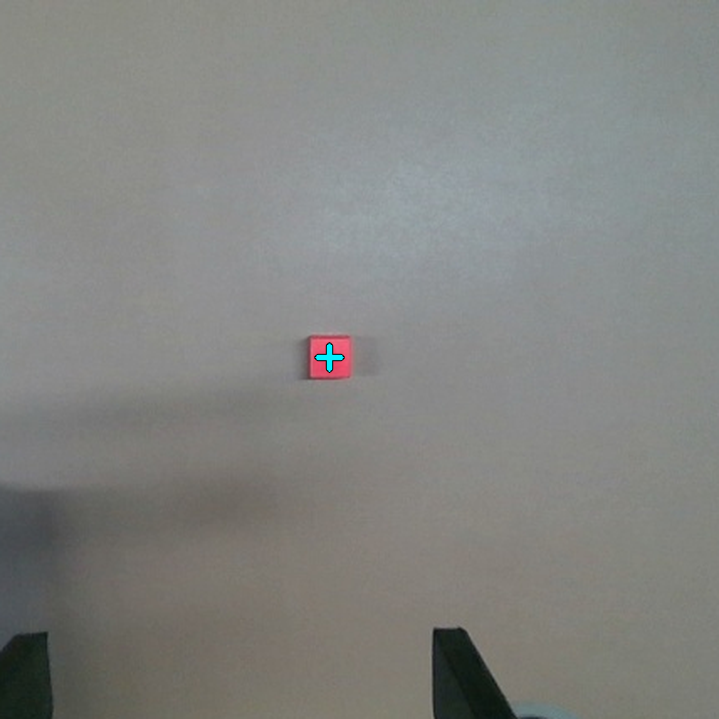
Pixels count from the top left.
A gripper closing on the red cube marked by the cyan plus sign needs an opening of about 42 mm.
